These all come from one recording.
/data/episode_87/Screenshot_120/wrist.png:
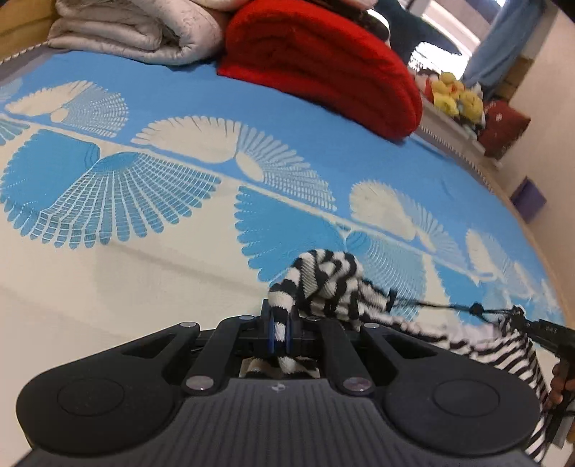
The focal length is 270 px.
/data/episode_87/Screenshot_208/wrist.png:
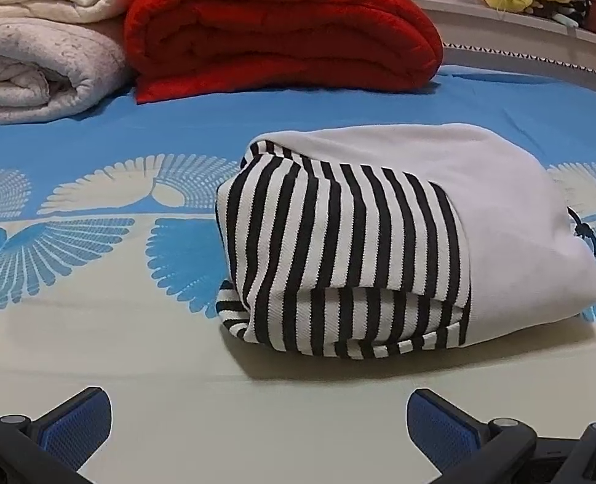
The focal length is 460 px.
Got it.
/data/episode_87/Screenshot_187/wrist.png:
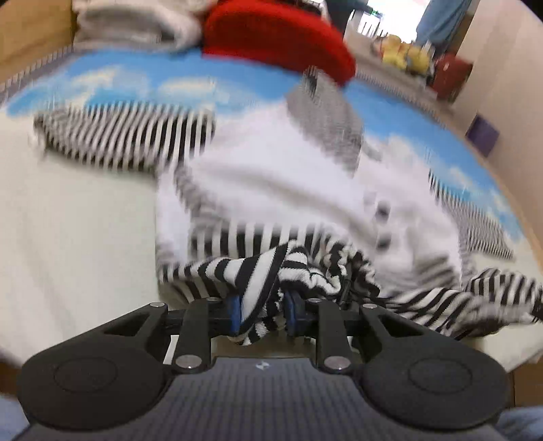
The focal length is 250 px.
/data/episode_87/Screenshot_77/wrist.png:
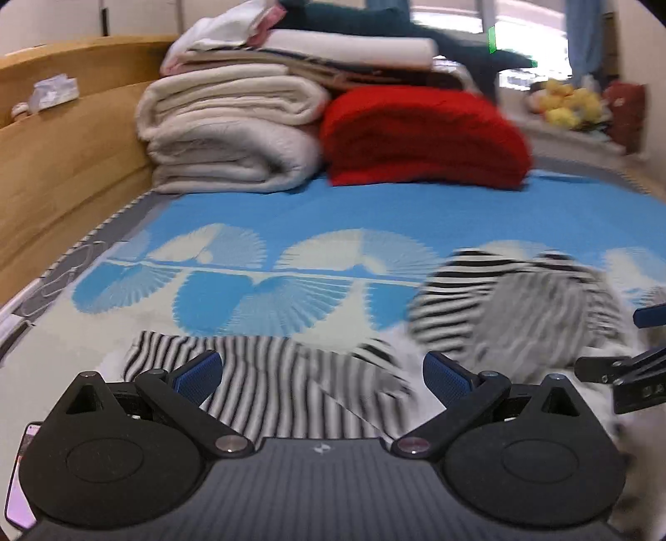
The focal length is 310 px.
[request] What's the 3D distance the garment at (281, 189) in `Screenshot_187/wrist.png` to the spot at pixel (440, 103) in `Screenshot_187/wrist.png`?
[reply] 67.5 inches.
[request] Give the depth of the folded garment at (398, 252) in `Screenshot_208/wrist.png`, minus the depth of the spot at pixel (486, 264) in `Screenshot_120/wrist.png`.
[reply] -7.1 inches.
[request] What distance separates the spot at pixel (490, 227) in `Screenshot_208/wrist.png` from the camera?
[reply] 11.7 inches.
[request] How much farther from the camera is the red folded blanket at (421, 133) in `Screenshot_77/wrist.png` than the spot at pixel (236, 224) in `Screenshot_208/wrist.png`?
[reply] 14.8 inches.
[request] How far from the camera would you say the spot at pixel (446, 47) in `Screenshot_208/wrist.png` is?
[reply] 45.8 inches.
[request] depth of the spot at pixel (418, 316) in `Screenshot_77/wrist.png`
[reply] 13.5 inches.
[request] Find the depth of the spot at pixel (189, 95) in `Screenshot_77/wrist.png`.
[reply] 29.3 inches.
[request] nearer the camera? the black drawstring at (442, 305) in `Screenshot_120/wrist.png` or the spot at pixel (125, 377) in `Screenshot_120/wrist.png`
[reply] The spot at pixel (125, 377) in `Screenshot_120/wrist.png`.
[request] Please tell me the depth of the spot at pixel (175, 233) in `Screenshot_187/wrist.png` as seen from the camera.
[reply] 9.6 inches.
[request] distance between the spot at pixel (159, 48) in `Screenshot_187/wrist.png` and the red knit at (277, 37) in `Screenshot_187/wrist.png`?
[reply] 16.4 inches.
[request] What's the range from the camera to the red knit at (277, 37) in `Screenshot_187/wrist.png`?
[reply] 27.4 inches.
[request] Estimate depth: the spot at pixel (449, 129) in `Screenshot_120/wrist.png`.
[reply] 43.0 inches.
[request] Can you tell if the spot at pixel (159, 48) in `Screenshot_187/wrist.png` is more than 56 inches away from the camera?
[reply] No.
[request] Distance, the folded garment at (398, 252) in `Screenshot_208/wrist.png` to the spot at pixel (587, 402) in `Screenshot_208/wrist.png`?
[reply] 7.2 inches.
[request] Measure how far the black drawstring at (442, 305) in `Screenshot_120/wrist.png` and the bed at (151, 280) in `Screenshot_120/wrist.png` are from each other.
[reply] 13.5 inches.
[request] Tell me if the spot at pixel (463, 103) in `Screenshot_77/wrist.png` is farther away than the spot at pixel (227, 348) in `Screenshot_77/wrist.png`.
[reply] Yes.
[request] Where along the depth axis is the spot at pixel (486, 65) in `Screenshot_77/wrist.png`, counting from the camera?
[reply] 26.7 inches.
